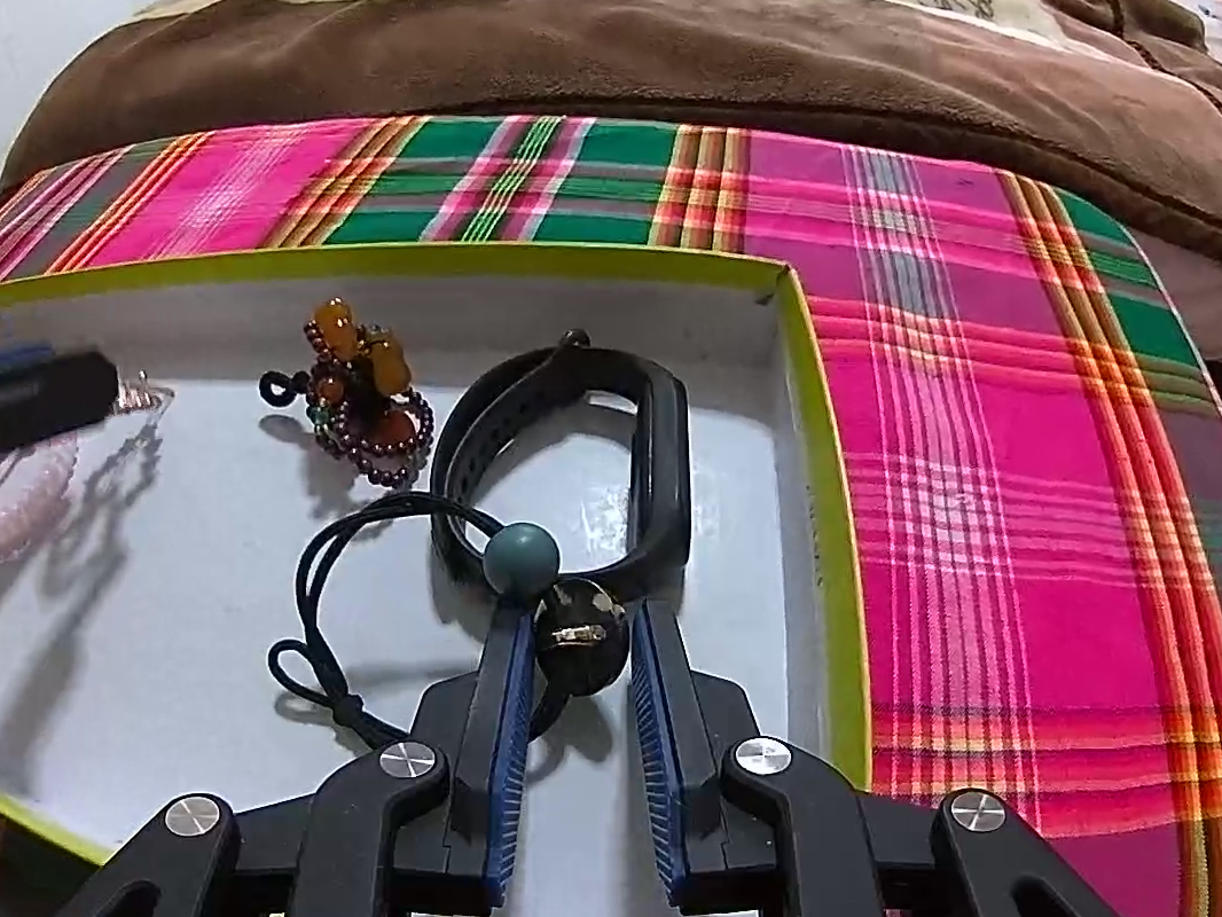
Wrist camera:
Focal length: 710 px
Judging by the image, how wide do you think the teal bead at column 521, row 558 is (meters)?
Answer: Approximately 0.013m.
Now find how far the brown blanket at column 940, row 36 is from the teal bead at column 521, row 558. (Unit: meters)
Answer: Approximately 0.734m.
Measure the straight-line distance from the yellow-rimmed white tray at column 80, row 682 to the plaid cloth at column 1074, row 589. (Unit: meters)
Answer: Approximately 0.236m.
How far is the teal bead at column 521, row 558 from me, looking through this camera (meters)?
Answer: Approximately 0.119m.
